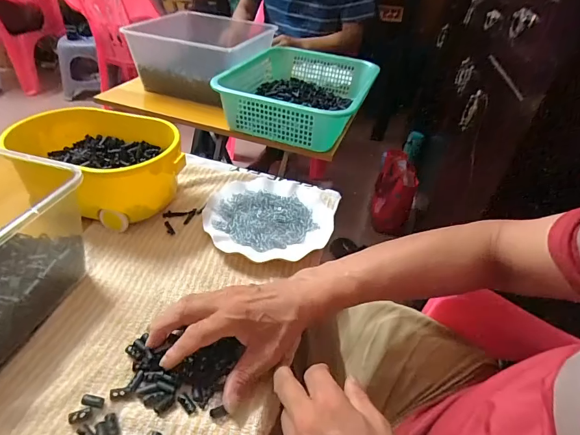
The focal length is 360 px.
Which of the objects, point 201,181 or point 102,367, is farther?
point 201,181

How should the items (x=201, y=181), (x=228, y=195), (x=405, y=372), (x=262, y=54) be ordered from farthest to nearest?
(x=262, y=54)
(x=201, y=181)
(x=228, y=195)
(x=405, y=372)

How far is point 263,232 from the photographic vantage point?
512 millimetres

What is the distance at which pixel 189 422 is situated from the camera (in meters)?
0.318

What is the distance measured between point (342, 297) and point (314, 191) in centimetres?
25.3

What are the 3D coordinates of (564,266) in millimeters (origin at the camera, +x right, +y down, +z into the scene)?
(233, 42, 322)

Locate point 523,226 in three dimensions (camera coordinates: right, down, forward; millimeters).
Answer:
(244, 9, 395)

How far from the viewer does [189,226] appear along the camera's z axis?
1.699 ft

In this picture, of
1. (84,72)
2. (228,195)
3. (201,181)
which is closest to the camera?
(228,195)

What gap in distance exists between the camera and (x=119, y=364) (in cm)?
35.3

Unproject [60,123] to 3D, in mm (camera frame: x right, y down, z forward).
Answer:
(-355, -146, 544)

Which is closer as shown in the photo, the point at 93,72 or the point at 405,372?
the point at 405,372

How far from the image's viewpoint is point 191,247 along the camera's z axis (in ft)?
1.610

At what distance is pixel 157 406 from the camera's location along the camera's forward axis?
0.322m

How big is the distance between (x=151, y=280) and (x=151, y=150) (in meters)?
0.223

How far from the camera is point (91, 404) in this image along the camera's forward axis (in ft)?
1.040

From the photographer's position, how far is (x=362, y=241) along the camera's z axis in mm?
1434

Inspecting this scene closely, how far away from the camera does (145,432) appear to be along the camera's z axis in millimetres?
307

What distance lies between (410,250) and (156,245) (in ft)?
1.062

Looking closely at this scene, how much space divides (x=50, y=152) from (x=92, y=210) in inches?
6.36

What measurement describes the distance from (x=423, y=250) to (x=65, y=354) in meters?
0.387

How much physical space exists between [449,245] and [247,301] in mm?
224

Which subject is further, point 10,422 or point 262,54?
point 262,54
